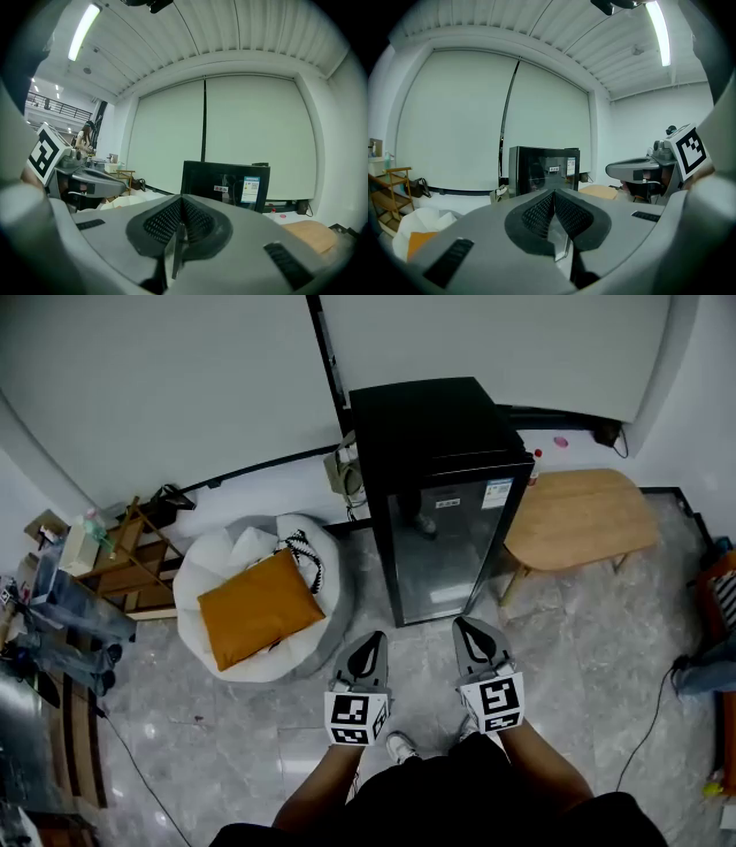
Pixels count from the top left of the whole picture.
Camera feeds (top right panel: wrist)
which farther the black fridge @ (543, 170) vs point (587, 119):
Point (587, 119)
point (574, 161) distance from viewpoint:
51 centimetres
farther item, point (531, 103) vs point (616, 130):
Point (616, 130)
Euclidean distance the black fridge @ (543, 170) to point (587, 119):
183 centimetres
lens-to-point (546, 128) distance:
131 centimetres
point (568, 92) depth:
157 centimetres
